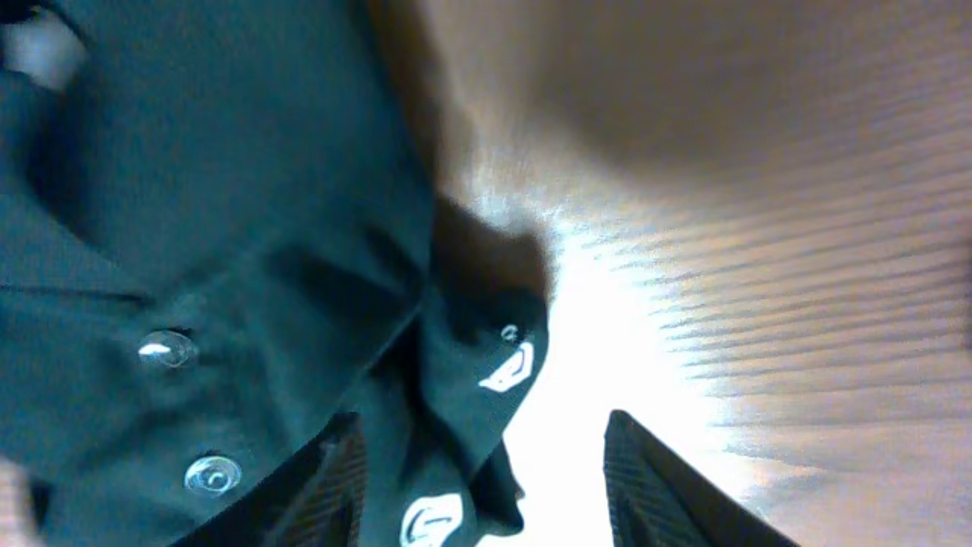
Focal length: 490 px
If I want the fingers aimed exactly at the garment located at (237, 318), how do I shift them without going forward?
[A] 6.6 cm to the right and 0.4 cm up
[B] 6.6 cm to the left and 0.4 cm up

B

If I'm looking through this camera, how far away is the small white logo located at (514, 371)?
[A] 3.4 cm
[B] 5.4 cm
[C] 14.3 cm
[D] 8.8 cm

C

How far left or right of the fingertips is the small white logo located at (514, 371)?

0.9 cm to the right.

Please estimate how far the garment located at (237, 318) lies ahead of the gripper tips along its pointing axis.
[A] 4.3 cm
[B] 2.0 cm
[C] 9.5 cm
[D] 0.9 cm

A

